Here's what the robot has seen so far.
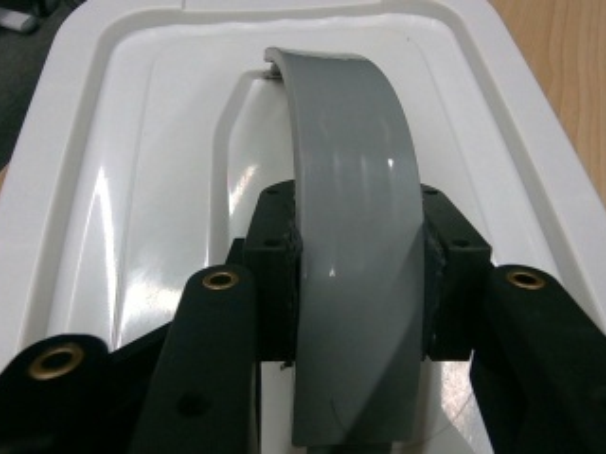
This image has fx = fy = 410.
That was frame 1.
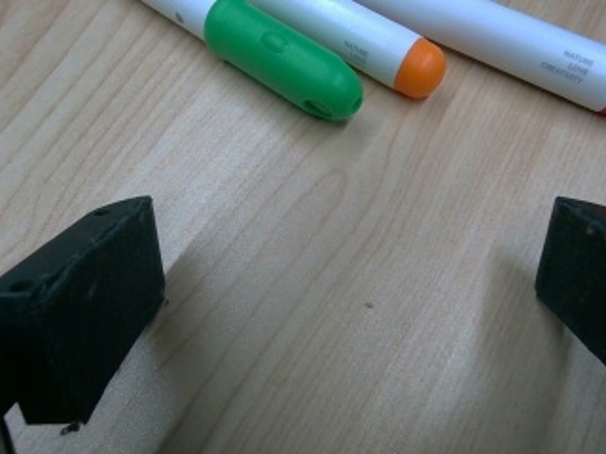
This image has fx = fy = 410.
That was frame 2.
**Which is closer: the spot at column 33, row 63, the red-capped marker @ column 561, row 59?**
the red-capped marker @ column 561, row 59

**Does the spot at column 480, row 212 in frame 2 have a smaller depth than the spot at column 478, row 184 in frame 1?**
yes

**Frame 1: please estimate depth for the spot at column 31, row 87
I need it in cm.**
~134.9 cm

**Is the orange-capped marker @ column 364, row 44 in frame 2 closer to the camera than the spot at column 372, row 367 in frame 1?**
no

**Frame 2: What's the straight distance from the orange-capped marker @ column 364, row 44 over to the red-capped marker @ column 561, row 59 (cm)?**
~5.3 cm

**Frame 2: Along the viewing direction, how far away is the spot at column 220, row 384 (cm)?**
~8.9 cm

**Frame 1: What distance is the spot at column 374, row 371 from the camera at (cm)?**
~8.9 cm

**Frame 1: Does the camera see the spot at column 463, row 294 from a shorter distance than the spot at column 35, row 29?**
yes

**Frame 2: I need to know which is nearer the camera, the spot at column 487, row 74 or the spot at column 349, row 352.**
the spot at column 349, row 352

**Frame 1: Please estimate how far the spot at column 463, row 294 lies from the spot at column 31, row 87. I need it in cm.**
~162.3 cm

